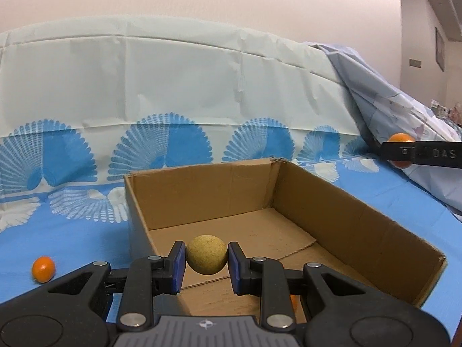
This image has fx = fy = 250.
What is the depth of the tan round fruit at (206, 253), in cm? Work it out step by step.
Actual size ≈ 2.4 cm
Opposite edges: (206, 234), (206, 275)
Size in the image = 275 − 234 = 41 px
Distance = focal length × actual size / size in the image = 250 × 2.4 / 41 = 14.6 cm
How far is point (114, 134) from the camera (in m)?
0.538
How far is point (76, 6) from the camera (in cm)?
50.7
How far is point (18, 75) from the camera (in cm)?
39.8
